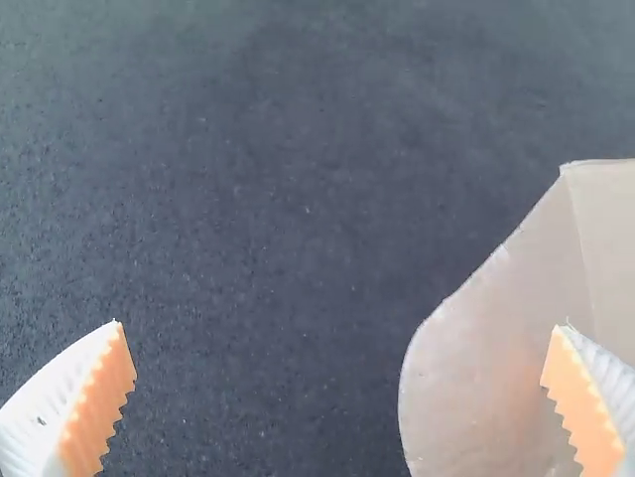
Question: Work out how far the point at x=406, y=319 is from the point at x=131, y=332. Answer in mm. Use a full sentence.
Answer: A straight line from the point at x=406, y=319 to the point at x=131, y=332 would be 133 mm long.

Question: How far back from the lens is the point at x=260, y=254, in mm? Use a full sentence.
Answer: Measured from the camera, the point at x=260, y=254 is 269 mm away.

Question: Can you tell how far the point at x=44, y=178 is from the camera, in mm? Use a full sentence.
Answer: Relative to the camera, the point at x=44, y=178 sits at a depth of 263 mm.

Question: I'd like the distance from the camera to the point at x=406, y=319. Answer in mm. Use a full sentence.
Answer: The point at x=406, y=319 lies at roughly 268 mm from the camera.

